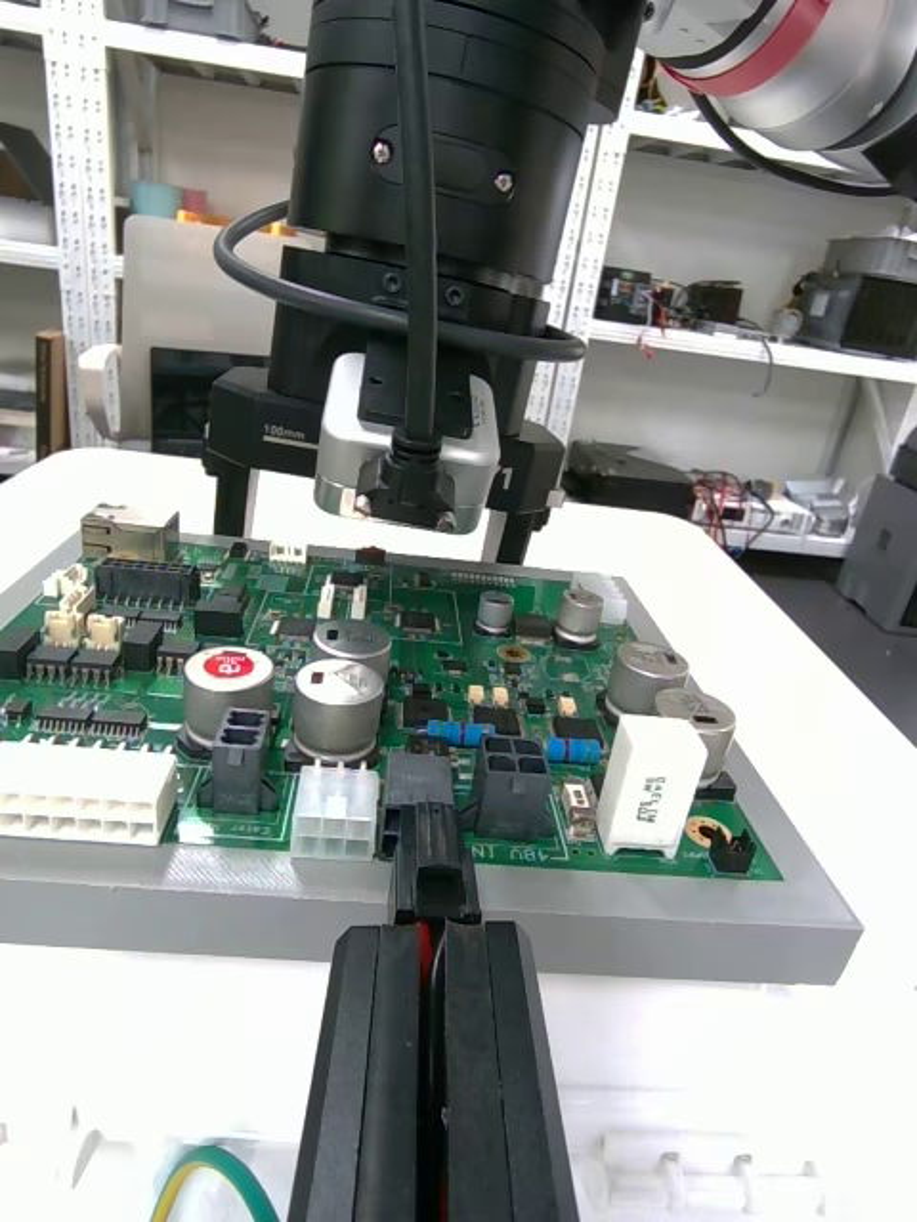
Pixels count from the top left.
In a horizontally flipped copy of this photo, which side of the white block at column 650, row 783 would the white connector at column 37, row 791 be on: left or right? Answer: right
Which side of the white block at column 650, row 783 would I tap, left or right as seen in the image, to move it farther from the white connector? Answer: left
